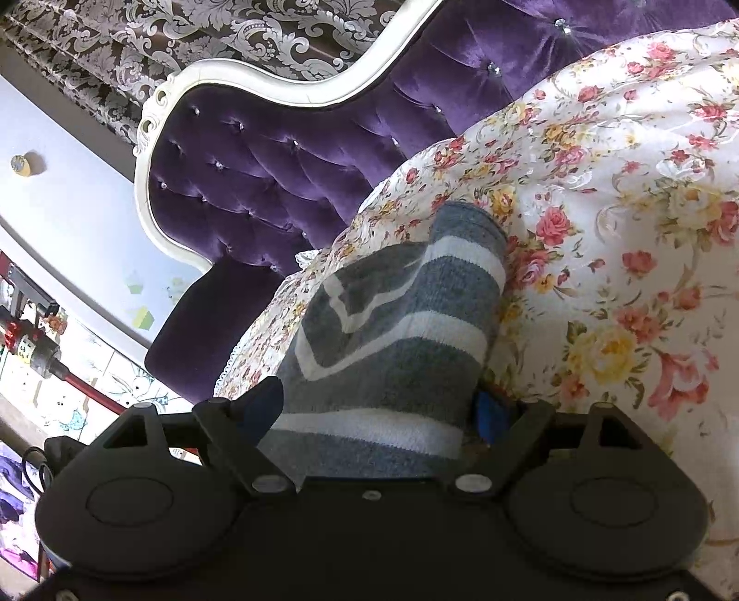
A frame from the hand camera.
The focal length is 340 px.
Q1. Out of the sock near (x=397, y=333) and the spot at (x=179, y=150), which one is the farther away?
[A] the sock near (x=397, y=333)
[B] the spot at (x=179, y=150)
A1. B

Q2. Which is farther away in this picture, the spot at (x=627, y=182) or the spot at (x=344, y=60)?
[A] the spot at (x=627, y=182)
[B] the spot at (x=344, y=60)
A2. B

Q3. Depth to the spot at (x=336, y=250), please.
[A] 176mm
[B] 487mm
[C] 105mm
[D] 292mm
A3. B

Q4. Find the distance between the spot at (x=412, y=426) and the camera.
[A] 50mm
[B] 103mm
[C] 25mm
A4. B

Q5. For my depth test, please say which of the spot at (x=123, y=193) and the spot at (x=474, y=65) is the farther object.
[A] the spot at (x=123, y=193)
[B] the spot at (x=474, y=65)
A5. A

